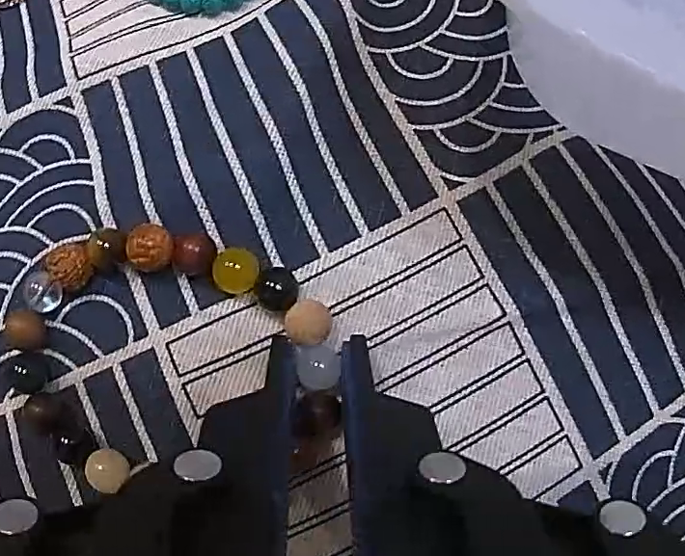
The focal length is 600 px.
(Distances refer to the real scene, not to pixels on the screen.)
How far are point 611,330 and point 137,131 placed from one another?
12.7 cm

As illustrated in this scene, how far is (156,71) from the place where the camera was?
0.15m

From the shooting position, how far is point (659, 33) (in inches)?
2.92

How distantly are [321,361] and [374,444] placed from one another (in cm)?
4.3

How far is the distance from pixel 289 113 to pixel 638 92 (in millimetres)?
88

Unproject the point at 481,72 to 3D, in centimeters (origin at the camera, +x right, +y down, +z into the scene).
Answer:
(3.8, -5.4, 14.8)

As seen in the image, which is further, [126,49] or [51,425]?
[126,49]

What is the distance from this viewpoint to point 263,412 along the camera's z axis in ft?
0.31

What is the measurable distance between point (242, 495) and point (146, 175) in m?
0.09

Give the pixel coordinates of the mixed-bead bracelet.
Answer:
[162, 278]

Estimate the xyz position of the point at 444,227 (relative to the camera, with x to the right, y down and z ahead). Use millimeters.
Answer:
(24, -12, 138)

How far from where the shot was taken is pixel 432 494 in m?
0.08

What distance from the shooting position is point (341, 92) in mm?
145

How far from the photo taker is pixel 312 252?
0.447 ft

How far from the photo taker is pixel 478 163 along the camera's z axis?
0.465 feet

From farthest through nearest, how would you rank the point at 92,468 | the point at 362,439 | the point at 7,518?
1. the point at 92,468
2. the point at 362,439
3. the point at 7,518

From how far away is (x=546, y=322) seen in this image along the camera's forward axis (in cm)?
13.3
